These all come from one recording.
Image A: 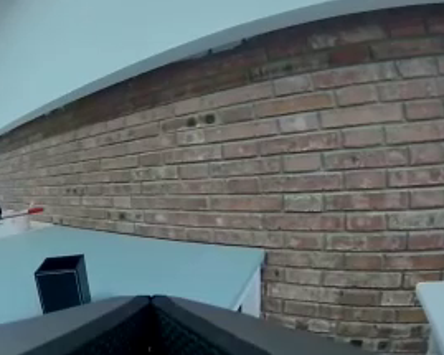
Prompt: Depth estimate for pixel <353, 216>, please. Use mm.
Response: Approx. 704 mm

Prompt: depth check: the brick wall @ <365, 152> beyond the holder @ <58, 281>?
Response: Yes

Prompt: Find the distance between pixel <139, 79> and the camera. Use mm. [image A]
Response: Approx. 928 mm

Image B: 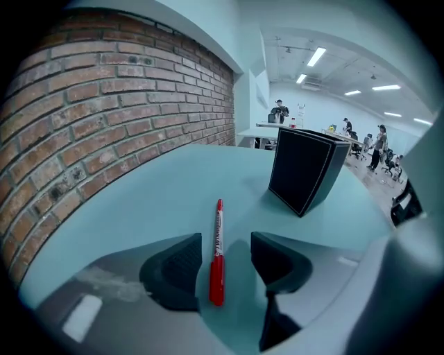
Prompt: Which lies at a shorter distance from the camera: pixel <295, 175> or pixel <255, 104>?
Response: Pixel <295, 175>

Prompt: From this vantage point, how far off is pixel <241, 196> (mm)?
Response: Approx. 187 mm

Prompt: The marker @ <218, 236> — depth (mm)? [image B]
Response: Approx. 120 mm

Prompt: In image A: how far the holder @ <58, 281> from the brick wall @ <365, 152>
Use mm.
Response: Approx. 802 mm

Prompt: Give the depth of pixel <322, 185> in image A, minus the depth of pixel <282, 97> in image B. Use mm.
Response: -2893 mm

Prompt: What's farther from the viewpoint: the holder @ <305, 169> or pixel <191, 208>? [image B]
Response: Pixel <191, 208>

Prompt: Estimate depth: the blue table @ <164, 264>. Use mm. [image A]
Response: Approx. 698 mm

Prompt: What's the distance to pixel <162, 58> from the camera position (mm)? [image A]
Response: Approx. 783 mm

